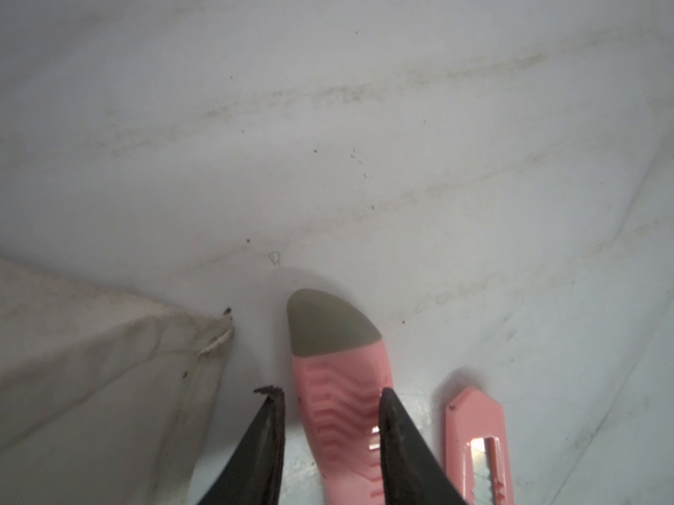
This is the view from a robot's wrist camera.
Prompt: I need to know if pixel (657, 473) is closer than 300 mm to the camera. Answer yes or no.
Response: Yes.

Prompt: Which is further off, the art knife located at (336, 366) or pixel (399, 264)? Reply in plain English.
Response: Between pixel (399, 264) and the art knife located at (336, 366), the one that lies farther from the camera is pixel (399, 264).

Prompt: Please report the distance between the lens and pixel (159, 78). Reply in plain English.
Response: Seen from the camera, pixel (159, 78) lies at a depth of 94 mm.

